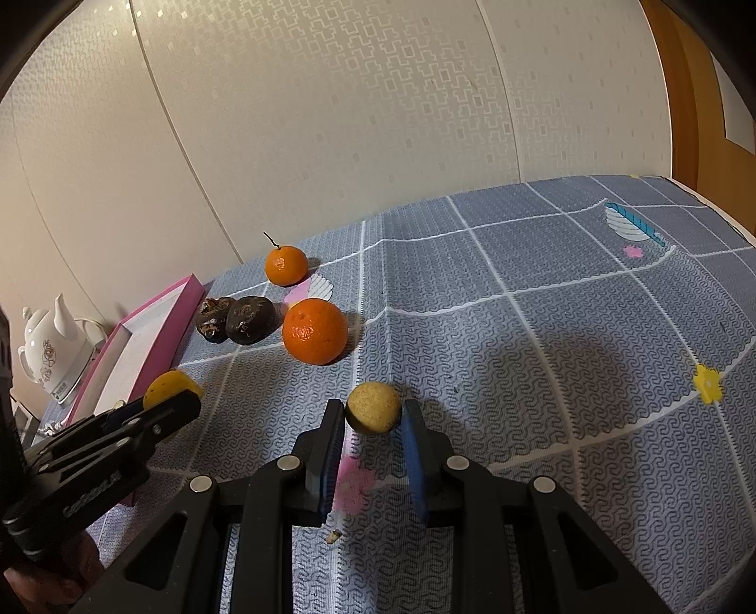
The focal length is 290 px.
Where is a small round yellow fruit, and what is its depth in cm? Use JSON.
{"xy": [373, 405], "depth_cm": 11.3}
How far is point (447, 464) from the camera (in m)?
0.078
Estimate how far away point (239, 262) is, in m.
0.370
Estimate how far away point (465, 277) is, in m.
0.196
